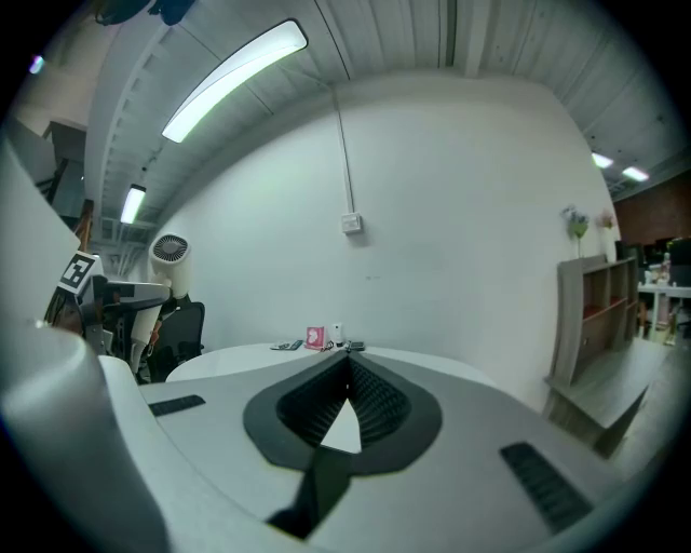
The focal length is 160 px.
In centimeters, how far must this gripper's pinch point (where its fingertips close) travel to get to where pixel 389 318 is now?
65.0

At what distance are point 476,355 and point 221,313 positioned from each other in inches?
64.53

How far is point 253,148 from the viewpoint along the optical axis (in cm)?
103.5

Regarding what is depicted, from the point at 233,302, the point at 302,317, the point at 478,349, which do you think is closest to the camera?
the point at 478,349

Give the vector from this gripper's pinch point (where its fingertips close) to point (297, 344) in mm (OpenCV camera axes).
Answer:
(-249, 313, 685)

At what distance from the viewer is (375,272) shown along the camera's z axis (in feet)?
2.406

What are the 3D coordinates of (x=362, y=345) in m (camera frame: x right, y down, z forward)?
(0.069, 0.316, 0.687)

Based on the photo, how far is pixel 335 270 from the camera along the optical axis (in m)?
0.793

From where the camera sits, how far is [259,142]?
101.7cm

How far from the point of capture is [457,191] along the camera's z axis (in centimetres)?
62.1

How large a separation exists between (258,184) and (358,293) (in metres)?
1.014

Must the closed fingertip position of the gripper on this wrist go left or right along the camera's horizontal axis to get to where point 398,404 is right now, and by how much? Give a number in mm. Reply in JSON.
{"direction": "right", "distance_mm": 31}

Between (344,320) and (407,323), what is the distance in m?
0.292

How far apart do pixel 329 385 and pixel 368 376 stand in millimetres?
25

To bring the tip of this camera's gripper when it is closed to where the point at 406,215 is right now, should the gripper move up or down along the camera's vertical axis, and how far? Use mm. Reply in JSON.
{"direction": "up", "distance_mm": 318}

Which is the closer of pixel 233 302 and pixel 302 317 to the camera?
pixel 302 317

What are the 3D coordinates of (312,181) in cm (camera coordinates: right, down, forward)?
(-19.3, -52.2, 84.6)

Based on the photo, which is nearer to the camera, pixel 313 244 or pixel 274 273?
pixel 313 244

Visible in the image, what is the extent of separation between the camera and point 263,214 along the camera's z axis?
95.1 centimetres

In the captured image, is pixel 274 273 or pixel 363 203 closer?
pixel 363 203

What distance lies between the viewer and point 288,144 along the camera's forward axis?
0.919m

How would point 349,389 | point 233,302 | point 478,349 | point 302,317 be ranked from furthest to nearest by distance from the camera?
point 233,302 → point 302,317 → point 478,349 → point 349,389

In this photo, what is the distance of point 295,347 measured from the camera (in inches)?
29.70

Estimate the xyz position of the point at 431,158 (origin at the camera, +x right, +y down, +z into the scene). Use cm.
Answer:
(41.7, -57.0, 65.3)

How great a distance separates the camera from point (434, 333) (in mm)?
643

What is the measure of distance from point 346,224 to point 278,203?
50.2cm

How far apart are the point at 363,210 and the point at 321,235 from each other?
0.815ft
